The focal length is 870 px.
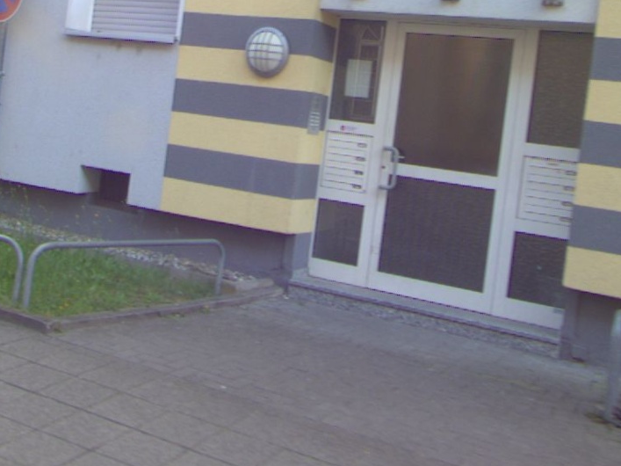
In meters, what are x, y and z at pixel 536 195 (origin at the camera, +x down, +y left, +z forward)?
(-0.28, -1.67, 6.68)

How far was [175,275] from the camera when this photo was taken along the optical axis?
699 cm

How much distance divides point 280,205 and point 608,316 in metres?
2.52

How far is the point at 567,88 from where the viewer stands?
6.50m

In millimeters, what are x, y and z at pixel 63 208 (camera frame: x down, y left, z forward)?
(-217, 2364, 8133)

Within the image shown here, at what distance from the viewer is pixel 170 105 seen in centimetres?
742

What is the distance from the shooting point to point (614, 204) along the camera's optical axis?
6.03m

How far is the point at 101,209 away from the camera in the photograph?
8.00 m

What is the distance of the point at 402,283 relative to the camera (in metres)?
7.10

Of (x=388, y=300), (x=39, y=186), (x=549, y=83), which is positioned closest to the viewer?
(x=549, y=83)

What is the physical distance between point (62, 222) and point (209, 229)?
164 centimetres

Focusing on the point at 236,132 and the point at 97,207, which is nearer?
the point at 236,132

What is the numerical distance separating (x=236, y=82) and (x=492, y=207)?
2.26 m

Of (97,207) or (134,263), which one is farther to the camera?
(97,207)

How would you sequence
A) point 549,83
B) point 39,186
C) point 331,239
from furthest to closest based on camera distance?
point 39,186, point 331,239, point 549,83

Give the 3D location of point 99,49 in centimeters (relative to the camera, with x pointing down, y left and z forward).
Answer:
(-161, 194, 769)

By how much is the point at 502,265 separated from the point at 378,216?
104 cm

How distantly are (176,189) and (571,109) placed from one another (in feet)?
10.6

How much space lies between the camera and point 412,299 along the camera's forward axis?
23.2ft

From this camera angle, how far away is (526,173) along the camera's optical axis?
6700 millimetres

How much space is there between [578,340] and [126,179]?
4.10 meters

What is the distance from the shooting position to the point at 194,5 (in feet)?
23.8

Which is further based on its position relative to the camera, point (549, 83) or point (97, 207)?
point (97, 207)
